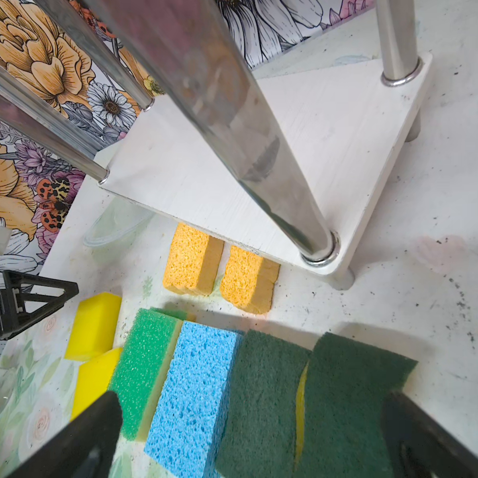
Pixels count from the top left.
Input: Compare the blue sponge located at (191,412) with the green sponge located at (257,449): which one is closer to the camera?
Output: The green sponge.
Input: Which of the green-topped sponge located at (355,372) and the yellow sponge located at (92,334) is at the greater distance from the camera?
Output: The yellow sponge.
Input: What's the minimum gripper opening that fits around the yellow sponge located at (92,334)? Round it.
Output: 7 centimeters.
